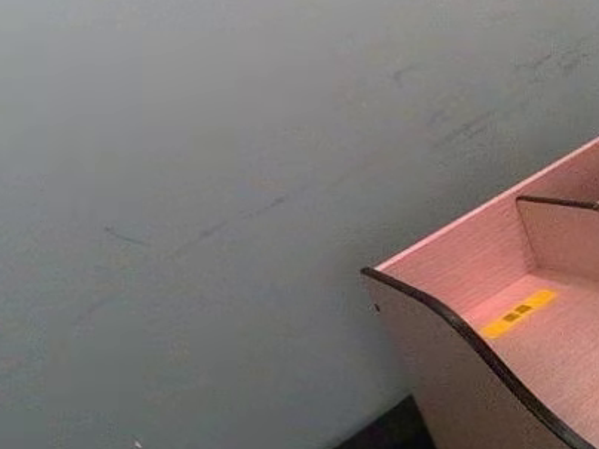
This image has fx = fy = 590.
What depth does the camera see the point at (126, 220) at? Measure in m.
0.362 m.
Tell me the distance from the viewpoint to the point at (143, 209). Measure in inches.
14.3 in.
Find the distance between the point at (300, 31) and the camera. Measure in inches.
14.5 in.
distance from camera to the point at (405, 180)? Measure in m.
0.411 m.
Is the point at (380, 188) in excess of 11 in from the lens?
Yes.
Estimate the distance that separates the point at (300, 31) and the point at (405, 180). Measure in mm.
126 mm.
